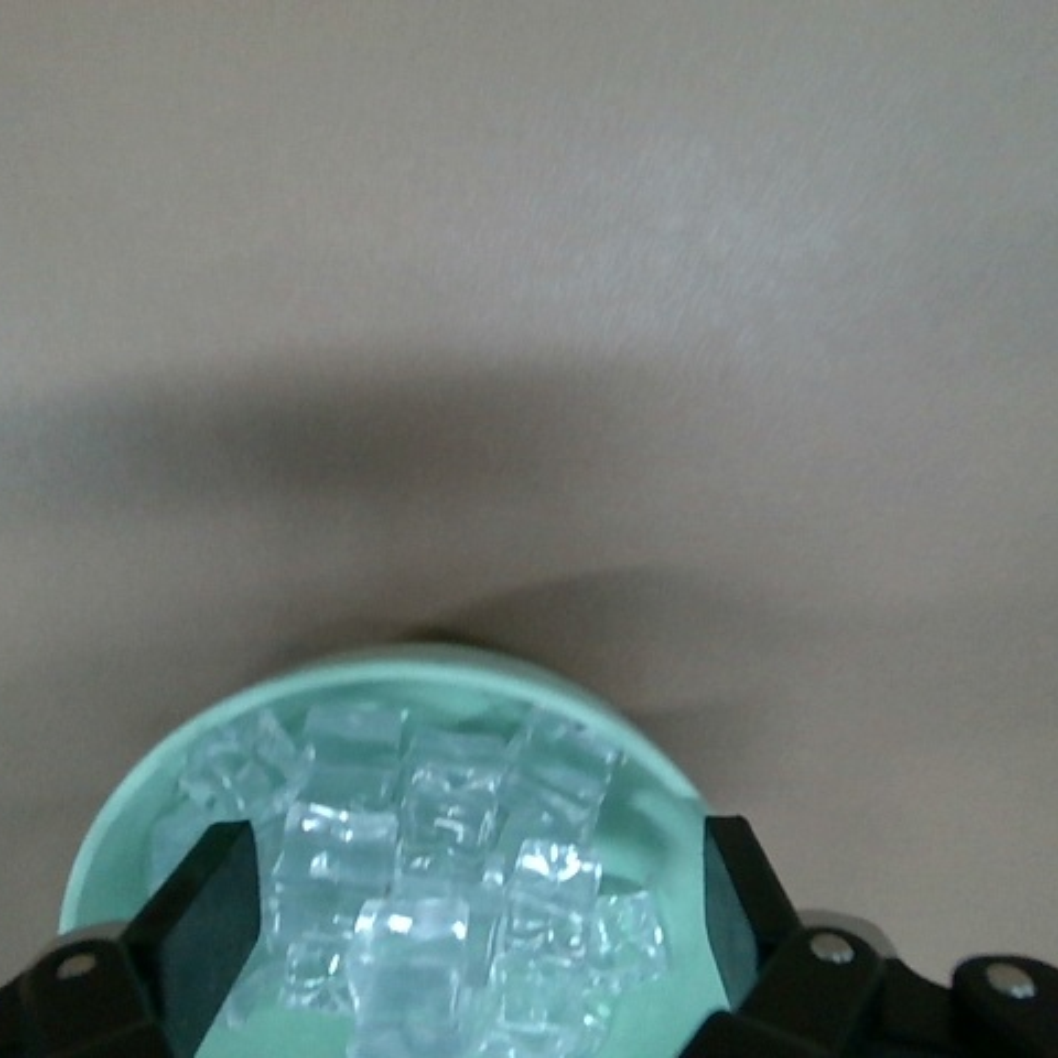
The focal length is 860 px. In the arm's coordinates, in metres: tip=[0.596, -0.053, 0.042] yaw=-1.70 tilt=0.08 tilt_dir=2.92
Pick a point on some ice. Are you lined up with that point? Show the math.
Ice: at (627, 931)
Where the gripper would land: (488, 772)
Gap right in the image ≈ 0.032 m
Gap up in the image ≈ -0.037 m
Image right, in the arm's axes = (cos(yaw), sin(yaw)) = (cos(-1.70), sin(-1.70)) = (-0.129, -0.992)
Image up, in the arm's axes = (-sin(yaw), cos(yaw)) = (0.992, -0.129)
Move = gap right × image right + gap up × image up = 0.032 × (-0.129, -0.992) + (-0.037) × (0.992, -0.129) = (-0.041, -0.027) m
New position = tip + move = (0.596, -0.053) + (-0.041, -0.027) = (0.555, -0.080) m
Length of the move = √((-0.041)² + (-0.027)²) = 0.049 m
Lined up (within 0.02 m)? 0.049 ≥ 0.02, so no
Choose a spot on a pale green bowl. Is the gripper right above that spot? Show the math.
Pale green bowl: at (651, 821)
Where the gripper would land: (488, 772)
Gap right in the image ≈ 0.037 m
Gap up in the image ≈ -0.010 m
Image right, in the arm's axes = (cos(yaw), sin(yaw)) = (cos(-1.70), sin(-1.70)) = (-0.129, -0.992)
Image up, in the arm's axes = (-sin(yaw), cos(yaw)) = (0.992, -0.129)
Move = gap right × image right + gap up × image up = 0.037 × (-0.129, -0.992) + (-0.010) × (0.992, -0.129) = (-0.015, -0.035) m
New position = tip + move = (0.596, -0.053) + (-0.015, -0.035) = (0.581, -0.088) m
Length of the move = √((-0.015)² + (-0.035)²) = 0.038 m
Lined up (within 0.02 m)? 0.038 ≥ 0.02, so no
